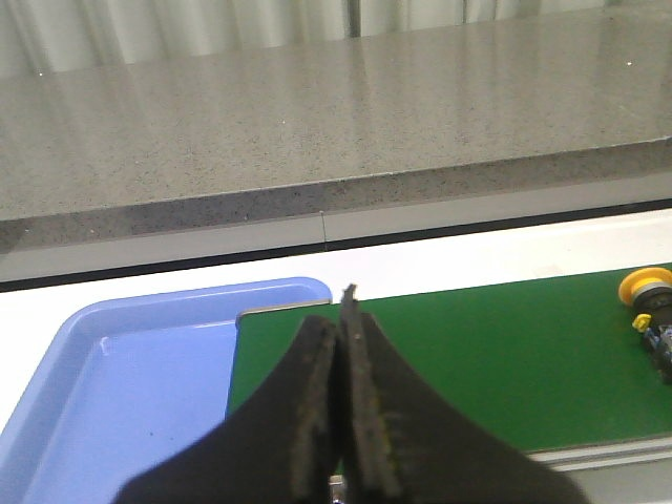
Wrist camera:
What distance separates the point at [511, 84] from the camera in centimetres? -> 74.9
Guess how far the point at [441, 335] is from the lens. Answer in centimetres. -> 38.5
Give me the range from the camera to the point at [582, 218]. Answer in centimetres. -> 61.2
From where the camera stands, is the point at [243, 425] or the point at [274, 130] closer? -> point at [243, 425]
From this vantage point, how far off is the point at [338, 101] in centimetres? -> 77.0
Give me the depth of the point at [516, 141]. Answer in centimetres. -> 58.7
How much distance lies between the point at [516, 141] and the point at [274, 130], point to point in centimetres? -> 31.0
